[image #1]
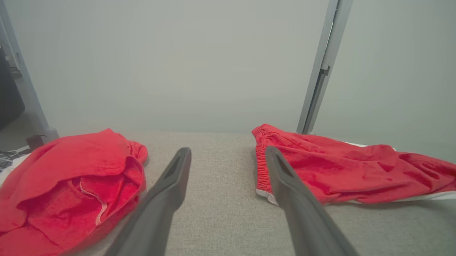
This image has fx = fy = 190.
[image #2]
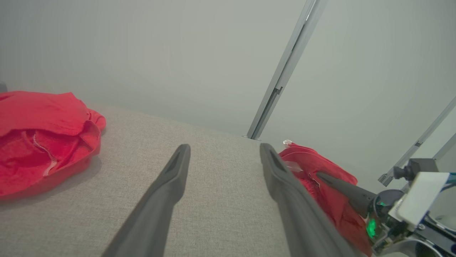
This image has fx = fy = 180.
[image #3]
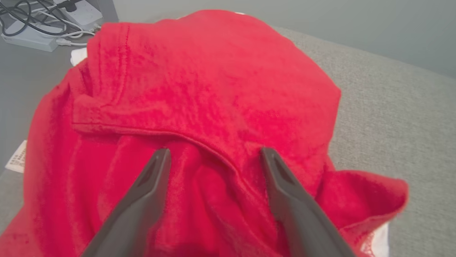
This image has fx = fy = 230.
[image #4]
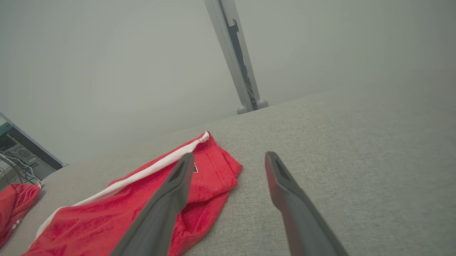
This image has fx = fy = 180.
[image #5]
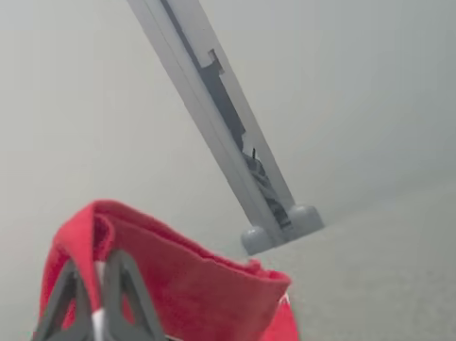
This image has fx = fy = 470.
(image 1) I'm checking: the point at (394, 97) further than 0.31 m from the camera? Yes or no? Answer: Yes.
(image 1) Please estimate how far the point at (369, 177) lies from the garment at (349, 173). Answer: 0.024 m.
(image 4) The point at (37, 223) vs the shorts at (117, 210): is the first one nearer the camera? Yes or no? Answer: No.
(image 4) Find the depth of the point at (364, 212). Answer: 0.135 m.
